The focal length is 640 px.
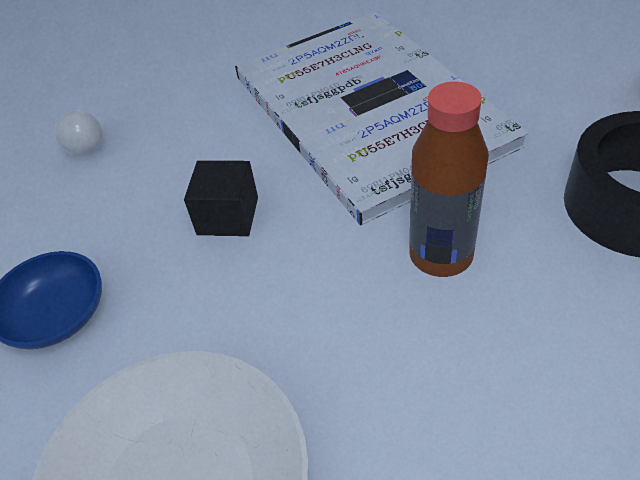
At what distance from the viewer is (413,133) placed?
534mm

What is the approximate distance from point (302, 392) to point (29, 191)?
0.314 m

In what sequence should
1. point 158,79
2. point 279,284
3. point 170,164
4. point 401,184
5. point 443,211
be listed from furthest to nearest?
1. point 158,79
2. point 170,164
3. point 401,184
4. point 279,284
5. point 443,211

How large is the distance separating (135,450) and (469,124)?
0.276m

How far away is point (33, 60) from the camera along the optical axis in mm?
689

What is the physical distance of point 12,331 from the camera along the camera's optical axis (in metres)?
0.446

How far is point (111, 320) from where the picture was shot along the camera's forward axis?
0.454 meters

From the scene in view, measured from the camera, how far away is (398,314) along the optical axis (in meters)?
0.436

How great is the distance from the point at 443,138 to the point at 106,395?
0.256 metres

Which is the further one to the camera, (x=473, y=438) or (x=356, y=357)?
(x=356, y=357)

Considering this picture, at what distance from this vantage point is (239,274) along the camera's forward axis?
0.471m

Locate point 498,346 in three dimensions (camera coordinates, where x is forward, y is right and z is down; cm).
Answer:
(41.3, 11.6, 6.9)

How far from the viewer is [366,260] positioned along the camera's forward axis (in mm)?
469

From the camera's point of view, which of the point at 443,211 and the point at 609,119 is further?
the point at 609,119

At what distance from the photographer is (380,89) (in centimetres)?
57.7

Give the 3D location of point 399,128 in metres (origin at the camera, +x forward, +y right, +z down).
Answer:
(0.539, 0.067, -0.094)

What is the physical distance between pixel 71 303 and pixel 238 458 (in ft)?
0.585
